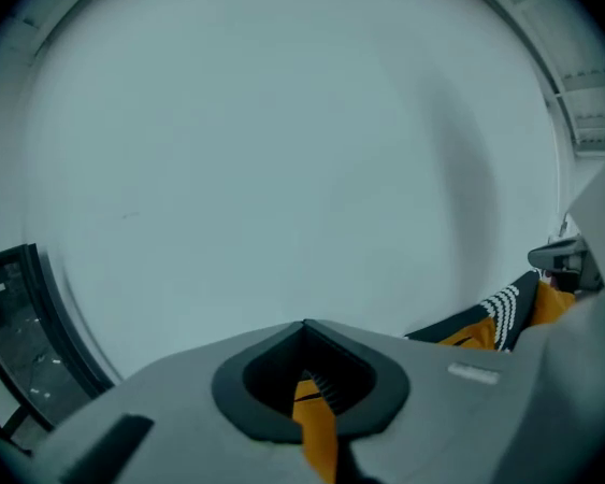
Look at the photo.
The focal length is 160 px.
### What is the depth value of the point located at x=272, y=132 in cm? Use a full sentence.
Looking through the camera, the point located at x=272, y=132 is about 24.6 cm away.

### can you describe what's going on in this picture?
it's a wide fisheye view from a gripper, with a big pale, mostly blank surface filling most of the frame. part of the grey gripper body shows along the bottom, with a dark-rimmed opening in it. there's some orange and black material at the lower right and a dark-framed opening or window at the left.

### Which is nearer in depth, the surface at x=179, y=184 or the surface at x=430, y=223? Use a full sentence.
Between the surface at x=179, y=184 and the surface at x=430, y=223, the one that comes first in depth is the surface at x=179, y=184.

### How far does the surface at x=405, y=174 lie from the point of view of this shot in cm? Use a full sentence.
The depth of the surface at x=405, y=174 is 27.9 cm.

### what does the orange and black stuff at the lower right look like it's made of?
it looks like some kind of fabric.

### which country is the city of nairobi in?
kenya

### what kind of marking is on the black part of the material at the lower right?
rows of small white marks

